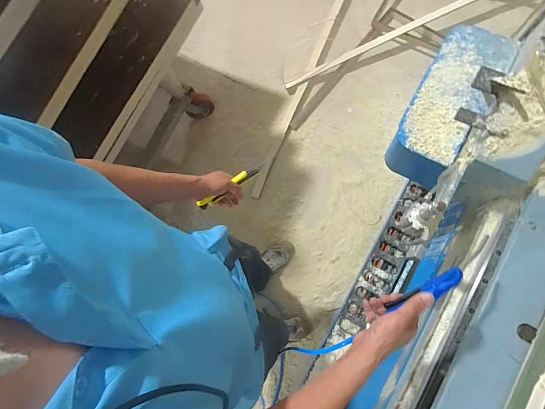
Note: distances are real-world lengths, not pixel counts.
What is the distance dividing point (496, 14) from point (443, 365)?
1.780 meters

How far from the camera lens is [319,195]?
1.549 metres

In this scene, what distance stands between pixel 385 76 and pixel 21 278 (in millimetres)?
1769

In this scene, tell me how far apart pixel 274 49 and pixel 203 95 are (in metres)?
0.549

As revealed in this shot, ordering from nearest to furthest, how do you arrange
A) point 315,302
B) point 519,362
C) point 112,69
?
point 519,362 → point 112,69 → point 315,302

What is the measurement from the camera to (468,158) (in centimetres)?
71.1

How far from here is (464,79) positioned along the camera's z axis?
0.817 m

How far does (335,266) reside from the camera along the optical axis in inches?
58.12

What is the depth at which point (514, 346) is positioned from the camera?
63.6 centimetres

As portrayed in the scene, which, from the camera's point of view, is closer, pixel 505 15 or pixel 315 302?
pixel 315 302

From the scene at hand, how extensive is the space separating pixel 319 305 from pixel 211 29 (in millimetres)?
1703

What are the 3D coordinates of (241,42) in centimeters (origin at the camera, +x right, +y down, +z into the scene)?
(-18.4, -98.1, 193.1)

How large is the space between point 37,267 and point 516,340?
820 millimetres

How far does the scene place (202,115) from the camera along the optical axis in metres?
1.759

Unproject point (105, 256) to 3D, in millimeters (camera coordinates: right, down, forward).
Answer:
(-142, 44, 277)

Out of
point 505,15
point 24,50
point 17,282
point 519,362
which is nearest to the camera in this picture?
point 17,282

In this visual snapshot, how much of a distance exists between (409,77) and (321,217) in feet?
2.809

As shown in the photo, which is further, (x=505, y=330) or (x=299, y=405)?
(x=505, y=330)

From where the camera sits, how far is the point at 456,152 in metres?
0.781

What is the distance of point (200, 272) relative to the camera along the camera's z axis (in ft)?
1.295

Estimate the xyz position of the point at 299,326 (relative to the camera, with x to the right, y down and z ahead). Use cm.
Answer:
(11.9, 52.1, 135.9)

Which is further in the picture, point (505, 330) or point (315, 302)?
point (315, 302)

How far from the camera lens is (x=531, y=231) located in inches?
26.39
